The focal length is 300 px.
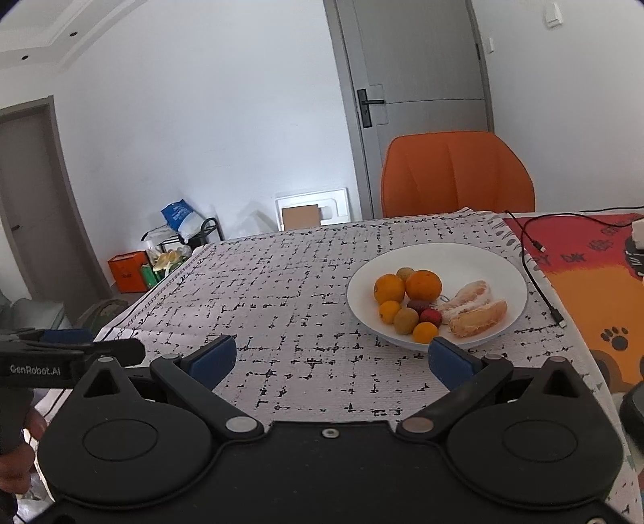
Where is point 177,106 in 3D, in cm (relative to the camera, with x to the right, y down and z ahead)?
(-108.1, -112.5, 170.0)

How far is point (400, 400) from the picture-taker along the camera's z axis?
23.7 centimetres

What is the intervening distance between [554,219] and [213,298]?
0.676 m

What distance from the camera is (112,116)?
1.738 metres

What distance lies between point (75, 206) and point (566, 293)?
3.282m

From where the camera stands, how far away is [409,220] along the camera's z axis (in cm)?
60.2

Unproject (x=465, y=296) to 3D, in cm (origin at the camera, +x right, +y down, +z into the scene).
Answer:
(15.1, 3.4, 31.3)

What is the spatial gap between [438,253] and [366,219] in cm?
152.8

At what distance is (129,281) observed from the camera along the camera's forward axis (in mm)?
2262

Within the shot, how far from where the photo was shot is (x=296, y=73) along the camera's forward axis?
1538 millimetres

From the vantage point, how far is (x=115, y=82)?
5.260 ft

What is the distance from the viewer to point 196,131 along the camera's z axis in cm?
178.3

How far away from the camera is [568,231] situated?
1.476ft

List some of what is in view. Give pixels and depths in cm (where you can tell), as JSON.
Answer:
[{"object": "orange box", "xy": [129, 272], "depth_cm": 221.5}, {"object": "black cable", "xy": [555, 315]}, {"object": "white plate", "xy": [443, 258], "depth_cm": 38.9}]

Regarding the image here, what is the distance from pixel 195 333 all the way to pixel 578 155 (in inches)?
48.86

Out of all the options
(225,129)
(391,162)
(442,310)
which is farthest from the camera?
(225,129)

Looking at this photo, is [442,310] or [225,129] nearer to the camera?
[442,310]

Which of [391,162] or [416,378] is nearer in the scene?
[416,378]
